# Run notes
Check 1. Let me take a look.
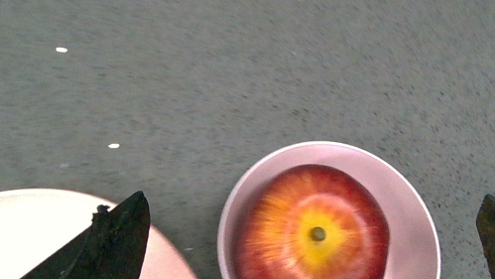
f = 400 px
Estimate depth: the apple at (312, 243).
The apple at (312, 243) sits about 18.7 centimetres away.
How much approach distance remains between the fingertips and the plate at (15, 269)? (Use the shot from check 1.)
7.8 centimetres along the approach axis.
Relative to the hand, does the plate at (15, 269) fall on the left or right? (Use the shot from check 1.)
Left!
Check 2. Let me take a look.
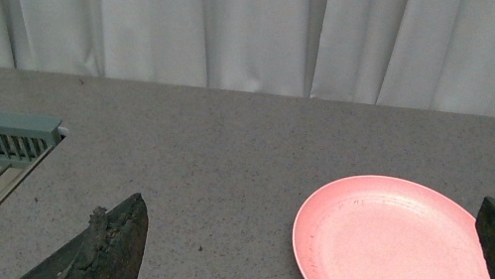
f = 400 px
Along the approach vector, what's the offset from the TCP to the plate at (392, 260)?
Roughly 22.9 centimetres ahead of the tips.
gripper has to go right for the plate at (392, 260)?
Yes.
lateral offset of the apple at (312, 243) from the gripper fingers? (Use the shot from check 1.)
For the apple at (312, 243): 0.9 centimetres to the right.
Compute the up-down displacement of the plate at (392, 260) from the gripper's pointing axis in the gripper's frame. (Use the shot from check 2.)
Shift 26.9 centimetres down to line up.
